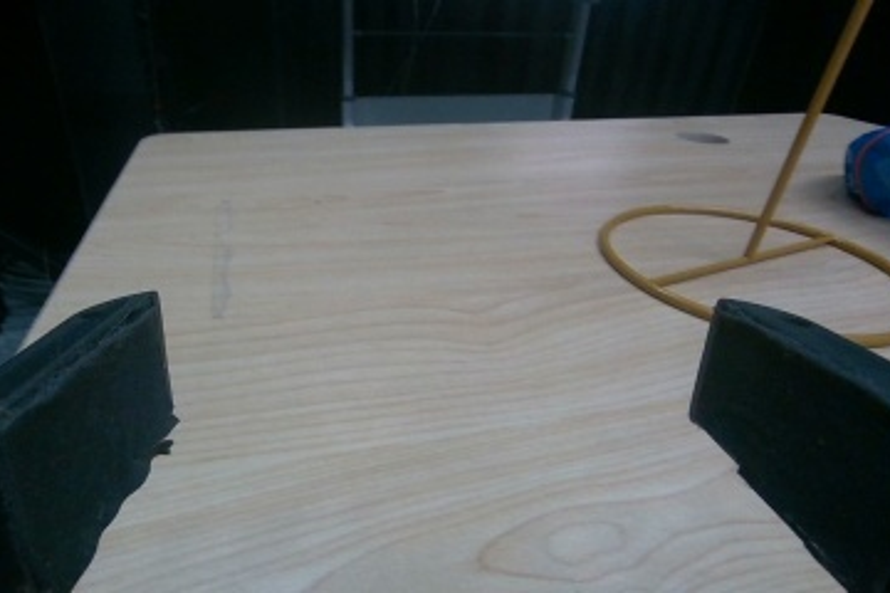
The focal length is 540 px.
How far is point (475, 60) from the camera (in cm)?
182.4
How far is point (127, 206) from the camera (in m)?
0.36
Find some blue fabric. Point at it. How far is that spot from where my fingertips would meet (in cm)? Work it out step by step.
Where the fingertips would meet: at (426, 332), depth ≈ 11.4 cm
Blue fabric: at (876, 149), depth ≈ 35.8 cm
Forward = object depth - fingertip depth = 35.8 - 11.4 = 24.4 cm
Right of the fingertips ≈ 32.3 cm
Down from the fingertips ≈ -10.7 cm
Total distance = √(forward² + right² + down²) = √(24.4² + 32.3² + (-10.7)²) = 41.9 cm
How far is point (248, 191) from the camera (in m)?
0.39
